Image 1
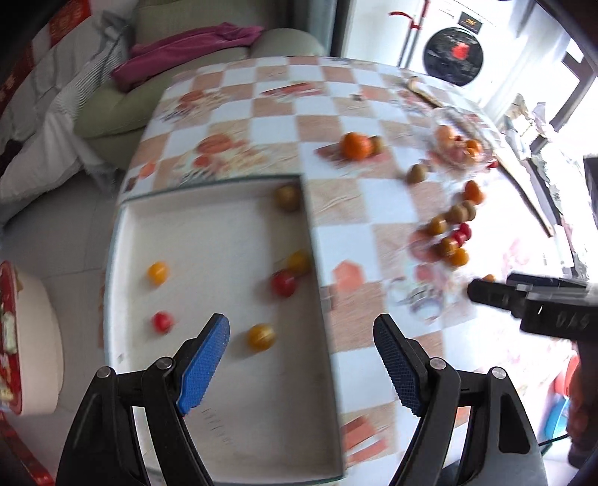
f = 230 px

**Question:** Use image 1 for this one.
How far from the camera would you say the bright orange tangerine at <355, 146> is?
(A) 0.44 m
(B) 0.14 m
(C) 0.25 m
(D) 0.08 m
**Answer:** C

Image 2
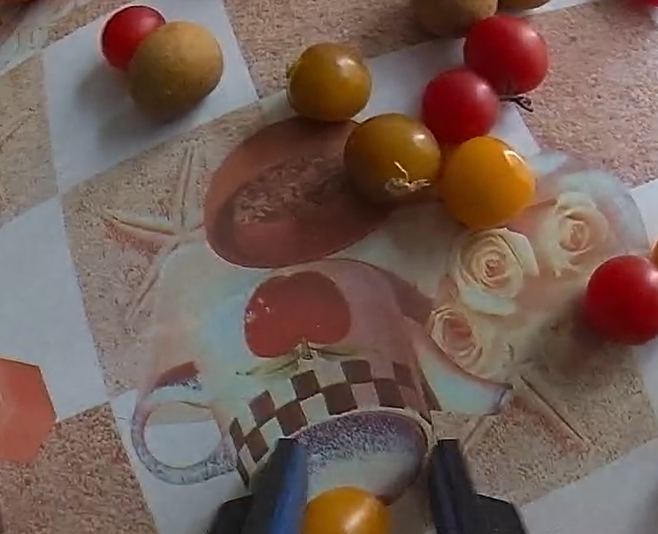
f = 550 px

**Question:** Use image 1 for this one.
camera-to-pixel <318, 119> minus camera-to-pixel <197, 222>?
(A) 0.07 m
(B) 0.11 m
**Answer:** A

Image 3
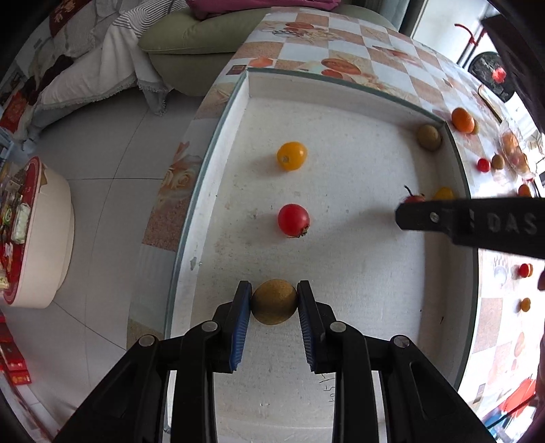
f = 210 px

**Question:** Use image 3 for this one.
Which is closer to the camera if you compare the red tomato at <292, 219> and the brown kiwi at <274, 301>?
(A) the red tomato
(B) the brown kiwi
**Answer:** B

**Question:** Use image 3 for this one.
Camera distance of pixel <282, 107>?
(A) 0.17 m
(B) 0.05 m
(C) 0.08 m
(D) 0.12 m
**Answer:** A

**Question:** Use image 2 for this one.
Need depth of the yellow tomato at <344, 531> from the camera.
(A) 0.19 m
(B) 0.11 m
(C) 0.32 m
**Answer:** B

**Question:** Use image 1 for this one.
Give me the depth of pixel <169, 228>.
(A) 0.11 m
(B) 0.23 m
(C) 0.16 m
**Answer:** B

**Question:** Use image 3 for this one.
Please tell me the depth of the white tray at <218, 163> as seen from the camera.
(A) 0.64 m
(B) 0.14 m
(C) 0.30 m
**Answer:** B

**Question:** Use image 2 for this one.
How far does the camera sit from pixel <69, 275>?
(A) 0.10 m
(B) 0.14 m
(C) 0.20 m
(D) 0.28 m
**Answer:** B

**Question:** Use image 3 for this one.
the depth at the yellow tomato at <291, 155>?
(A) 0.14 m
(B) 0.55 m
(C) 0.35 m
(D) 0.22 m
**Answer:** A

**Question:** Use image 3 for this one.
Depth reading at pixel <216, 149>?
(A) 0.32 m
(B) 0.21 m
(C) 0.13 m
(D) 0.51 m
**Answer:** C

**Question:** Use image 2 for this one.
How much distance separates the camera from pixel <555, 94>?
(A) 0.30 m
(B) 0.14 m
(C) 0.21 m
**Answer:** B

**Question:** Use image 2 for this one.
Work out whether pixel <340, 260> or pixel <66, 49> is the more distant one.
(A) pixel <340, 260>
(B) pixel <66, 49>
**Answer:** B

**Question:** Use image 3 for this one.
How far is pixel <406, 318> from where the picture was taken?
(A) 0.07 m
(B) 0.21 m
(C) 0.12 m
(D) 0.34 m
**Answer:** C

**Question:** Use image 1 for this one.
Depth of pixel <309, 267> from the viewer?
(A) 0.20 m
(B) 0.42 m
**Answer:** A

